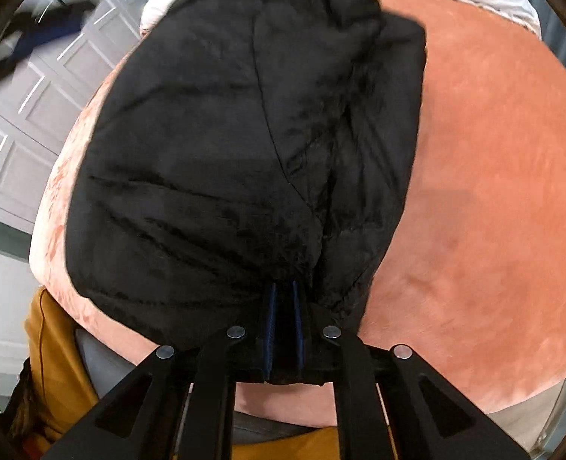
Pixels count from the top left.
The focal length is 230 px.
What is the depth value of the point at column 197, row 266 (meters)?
0.140 m
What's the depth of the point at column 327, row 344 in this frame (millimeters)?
74 mm
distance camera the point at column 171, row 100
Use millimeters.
159 mm
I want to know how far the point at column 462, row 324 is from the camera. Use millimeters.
131 mm
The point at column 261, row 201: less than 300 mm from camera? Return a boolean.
True
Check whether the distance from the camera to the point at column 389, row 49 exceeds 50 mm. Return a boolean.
True
